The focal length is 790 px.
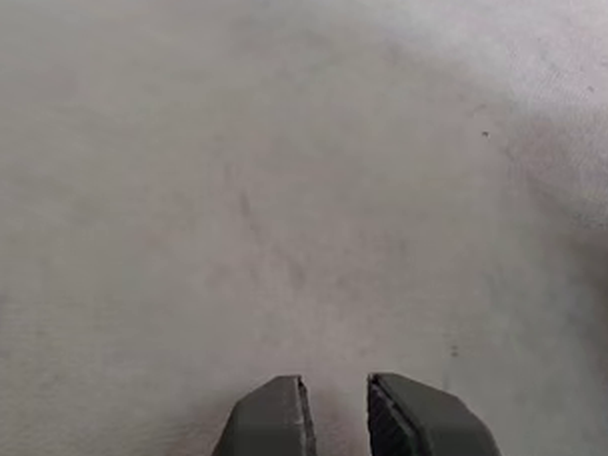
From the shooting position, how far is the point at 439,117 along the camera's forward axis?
180 mm

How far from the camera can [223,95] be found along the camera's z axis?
0.525 feet

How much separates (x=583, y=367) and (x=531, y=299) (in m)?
0.02

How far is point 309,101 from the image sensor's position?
168 mm

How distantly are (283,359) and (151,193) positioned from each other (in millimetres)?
38

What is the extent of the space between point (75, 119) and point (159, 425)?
6.5 centimetres

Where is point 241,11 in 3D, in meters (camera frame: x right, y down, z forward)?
(-0.015, -0.049, 0.187)

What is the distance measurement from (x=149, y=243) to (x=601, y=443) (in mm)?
74

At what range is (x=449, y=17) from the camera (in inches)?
8.70

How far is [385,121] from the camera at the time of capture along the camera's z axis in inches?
6.76

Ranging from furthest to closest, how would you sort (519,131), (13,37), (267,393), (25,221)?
(519,131), (13,37), (25,221), (267,393)

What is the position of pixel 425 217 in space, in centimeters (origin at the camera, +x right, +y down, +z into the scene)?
(2.2, -0.2, 15.0)

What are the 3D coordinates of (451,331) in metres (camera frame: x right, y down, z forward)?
(0.024, 0.017, 0.128)

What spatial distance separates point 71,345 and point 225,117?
0.06 m

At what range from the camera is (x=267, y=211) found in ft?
0.45

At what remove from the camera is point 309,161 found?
0.501ft

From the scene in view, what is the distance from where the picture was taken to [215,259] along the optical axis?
125 millimetres

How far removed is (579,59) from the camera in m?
0.23

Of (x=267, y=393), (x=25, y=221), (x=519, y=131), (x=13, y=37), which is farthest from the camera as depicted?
(x=519, y=131)

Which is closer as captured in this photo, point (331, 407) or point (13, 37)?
point (331, 407)

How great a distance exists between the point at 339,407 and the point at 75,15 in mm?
103

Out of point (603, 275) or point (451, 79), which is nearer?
point (603, 275)

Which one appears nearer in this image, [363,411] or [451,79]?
[363,411]
